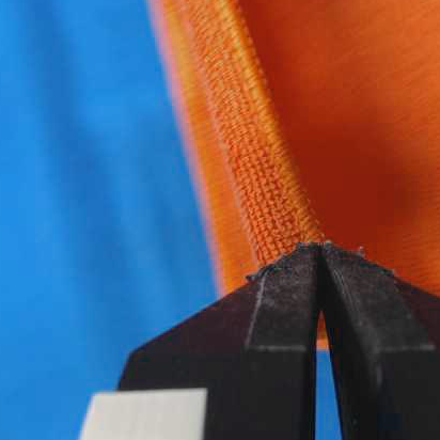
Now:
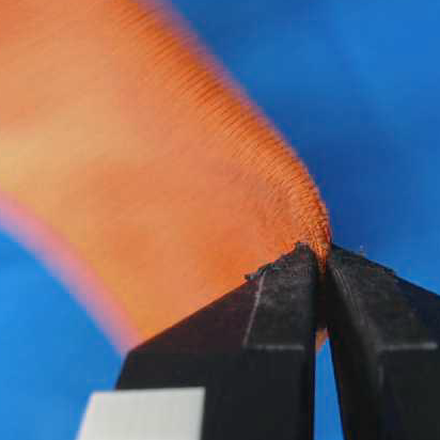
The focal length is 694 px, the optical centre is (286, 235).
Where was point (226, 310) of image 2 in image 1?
on the gripper
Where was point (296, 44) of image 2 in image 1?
out of view
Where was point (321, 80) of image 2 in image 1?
out of view
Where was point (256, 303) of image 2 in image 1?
on the gripper
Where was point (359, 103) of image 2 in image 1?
out of view
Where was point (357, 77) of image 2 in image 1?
out of view
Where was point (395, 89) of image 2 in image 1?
out of view
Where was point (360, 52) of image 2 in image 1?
out of view
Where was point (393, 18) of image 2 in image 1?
out of view
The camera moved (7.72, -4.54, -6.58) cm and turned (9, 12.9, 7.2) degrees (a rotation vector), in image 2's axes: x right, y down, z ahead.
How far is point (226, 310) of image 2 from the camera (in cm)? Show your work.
Match in image 1: it moves with the camera, so can't triangulate
Estimated depth ≈ 10.4 cm
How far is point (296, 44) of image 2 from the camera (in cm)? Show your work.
Match in image 1: out of view, so can't triangulate
Estimated depth ≈ 33.7 cm
